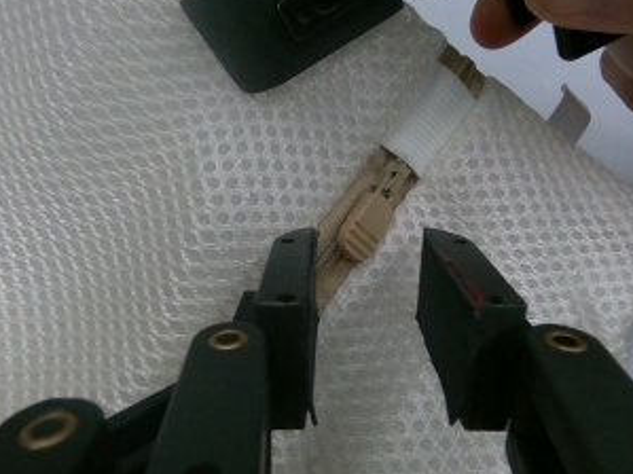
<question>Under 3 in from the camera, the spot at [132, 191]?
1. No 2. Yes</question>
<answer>1.</answer>
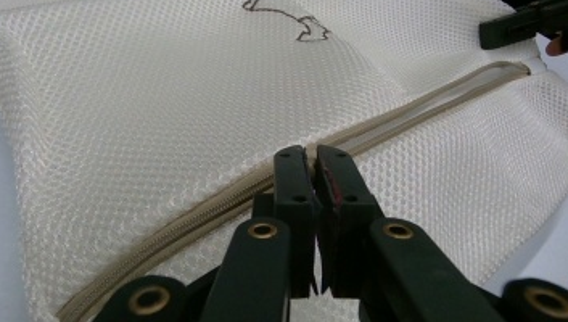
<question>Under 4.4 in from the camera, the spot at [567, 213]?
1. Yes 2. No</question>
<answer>2.</answer>
